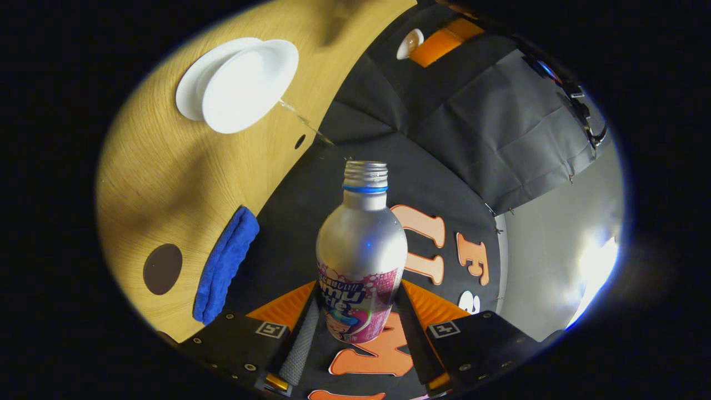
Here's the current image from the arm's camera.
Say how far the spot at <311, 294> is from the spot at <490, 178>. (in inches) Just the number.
47.4
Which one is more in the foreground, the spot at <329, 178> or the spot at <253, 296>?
spot at <253, 296>
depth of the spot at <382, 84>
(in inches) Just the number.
25.7
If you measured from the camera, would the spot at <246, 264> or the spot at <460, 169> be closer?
spot at <246, 264>
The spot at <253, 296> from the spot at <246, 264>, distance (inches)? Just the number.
4.0
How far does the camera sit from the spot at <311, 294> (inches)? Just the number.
4.5
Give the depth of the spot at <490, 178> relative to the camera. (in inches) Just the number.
35.2
